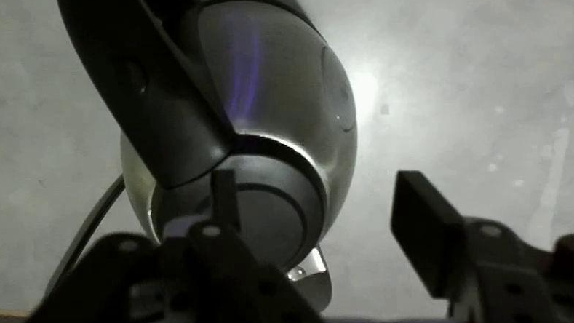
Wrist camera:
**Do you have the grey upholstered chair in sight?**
Nope

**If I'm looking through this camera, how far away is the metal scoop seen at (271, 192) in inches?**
Not in this picture

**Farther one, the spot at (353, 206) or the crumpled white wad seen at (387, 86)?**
No crumpled white wad in this image

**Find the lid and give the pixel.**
(269, 220)

